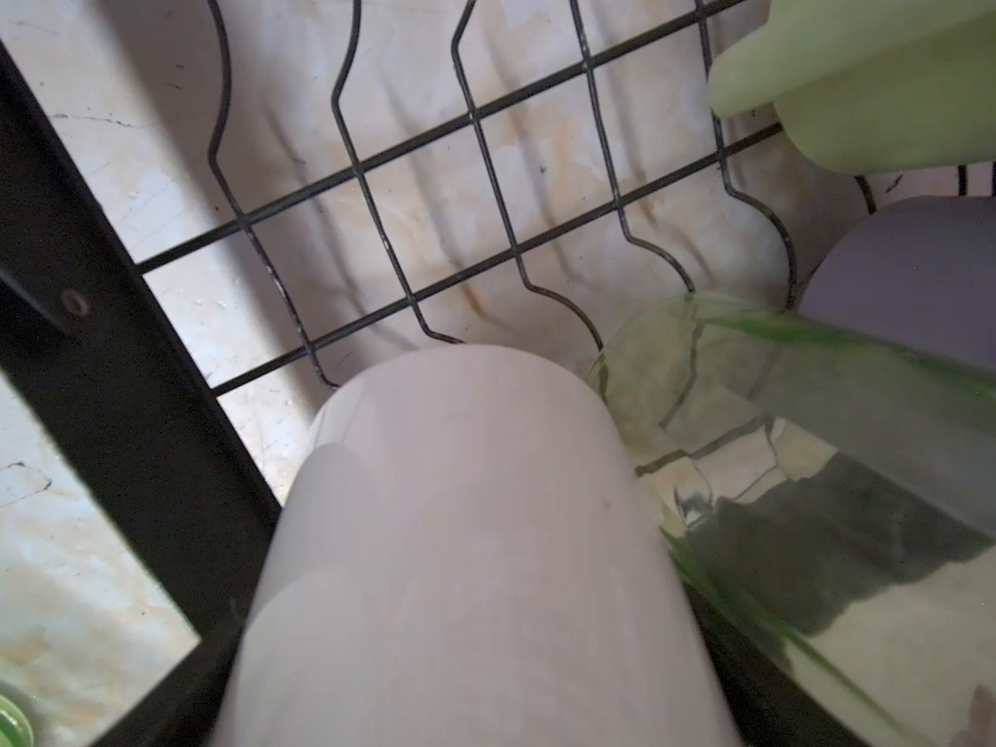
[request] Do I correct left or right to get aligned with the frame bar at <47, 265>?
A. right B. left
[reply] B
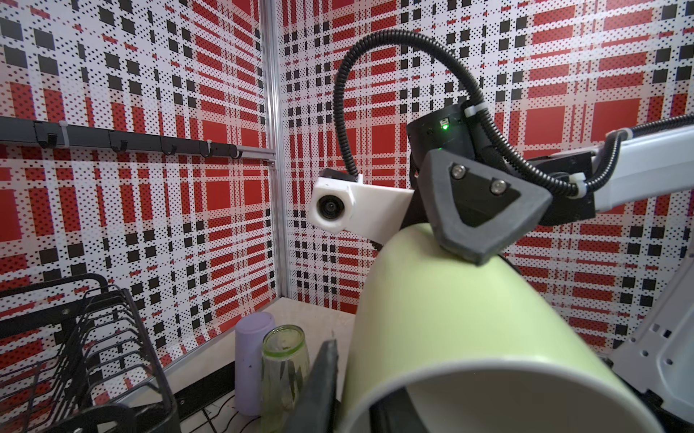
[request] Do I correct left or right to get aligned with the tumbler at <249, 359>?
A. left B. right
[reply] A
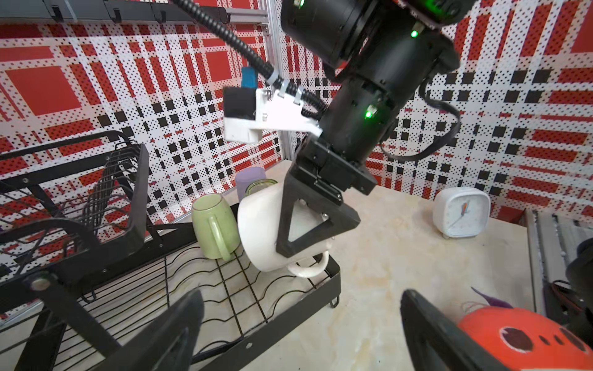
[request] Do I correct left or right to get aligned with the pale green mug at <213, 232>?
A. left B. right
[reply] A
